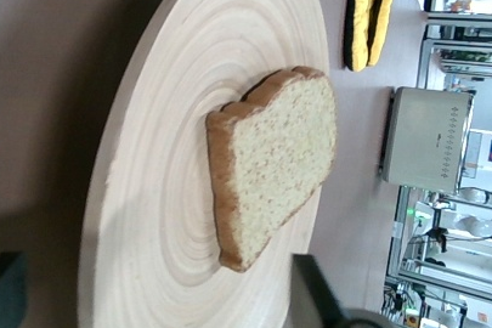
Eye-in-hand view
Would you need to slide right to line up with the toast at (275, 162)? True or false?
True
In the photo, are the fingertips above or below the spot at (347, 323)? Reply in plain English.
In the photo, the fingertips are above the spot at (347, 323).
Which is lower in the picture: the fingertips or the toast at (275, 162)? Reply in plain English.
The fingertips are lower in the picture.
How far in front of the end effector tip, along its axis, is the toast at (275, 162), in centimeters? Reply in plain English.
For the fingertips to be even with the toast at (275, 162), the arm must advance 16.8 centimeters.
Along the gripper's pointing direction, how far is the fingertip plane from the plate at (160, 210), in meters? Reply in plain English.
The gripper's remaining advance to be level with the plate at (160, 210) is 0.089 meters.
